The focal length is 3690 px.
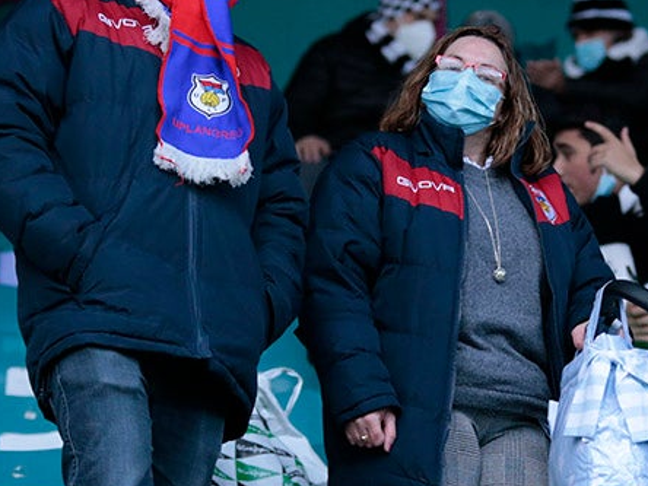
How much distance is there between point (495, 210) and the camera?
7993 mm

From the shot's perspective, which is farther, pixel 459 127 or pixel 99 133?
pixel 459 127

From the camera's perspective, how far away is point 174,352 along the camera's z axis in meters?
6.17

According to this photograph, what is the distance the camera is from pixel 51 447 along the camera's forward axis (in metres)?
9.11

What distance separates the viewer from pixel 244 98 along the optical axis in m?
6.99

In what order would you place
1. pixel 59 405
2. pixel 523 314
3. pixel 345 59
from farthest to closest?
1. pixel 345 59
2. pixel 523 314
3. pixel 59 405

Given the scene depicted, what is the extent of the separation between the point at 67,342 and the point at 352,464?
1.21 metres

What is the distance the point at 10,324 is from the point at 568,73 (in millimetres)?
4244

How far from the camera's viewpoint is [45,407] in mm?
6380

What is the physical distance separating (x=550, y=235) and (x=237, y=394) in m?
1.67

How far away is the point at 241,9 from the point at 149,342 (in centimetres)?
1198

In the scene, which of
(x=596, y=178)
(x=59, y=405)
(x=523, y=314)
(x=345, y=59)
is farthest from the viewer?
(x=345, y=59)

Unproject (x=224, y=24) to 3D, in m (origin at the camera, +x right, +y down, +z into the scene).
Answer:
(-0.19, -0.41, 6.97)

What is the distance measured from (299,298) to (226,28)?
537 millimetres

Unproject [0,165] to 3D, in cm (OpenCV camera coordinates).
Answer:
(-55, -13, 631)

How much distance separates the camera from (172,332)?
620cm

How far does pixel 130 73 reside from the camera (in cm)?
668

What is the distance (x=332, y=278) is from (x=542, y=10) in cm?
1083

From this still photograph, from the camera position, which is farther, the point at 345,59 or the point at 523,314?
the point at 345,59

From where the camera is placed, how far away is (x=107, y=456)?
5993 mm

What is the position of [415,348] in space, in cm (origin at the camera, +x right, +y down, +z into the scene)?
(18, 21, 736)

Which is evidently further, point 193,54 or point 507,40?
point 507,40

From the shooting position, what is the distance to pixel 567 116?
13094 mm
